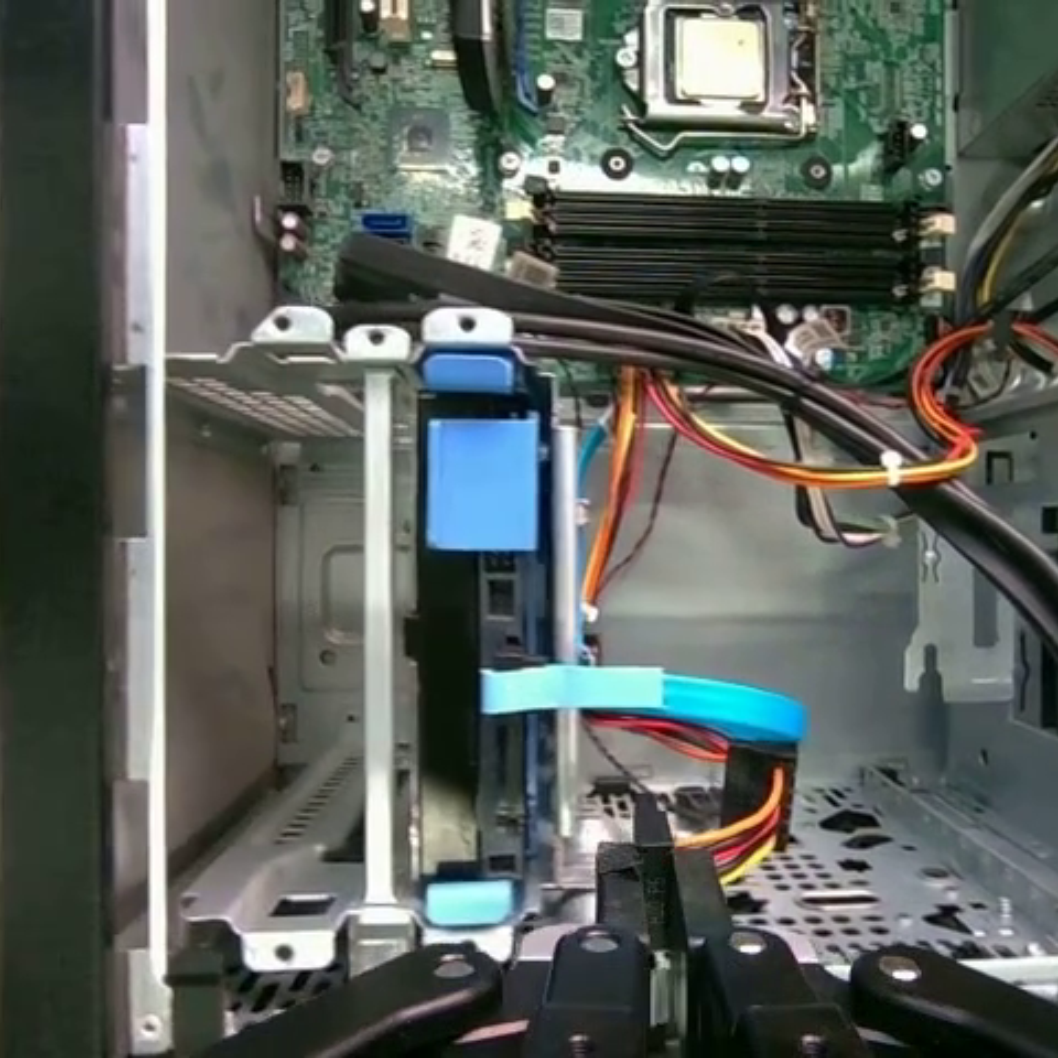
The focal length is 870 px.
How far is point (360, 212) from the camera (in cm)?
31.2
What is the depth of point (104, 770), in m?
0.154
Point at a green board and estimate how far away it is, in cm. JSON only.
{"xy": [386, 137], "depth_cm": 31.3}
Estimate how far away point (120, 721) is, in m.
0.158
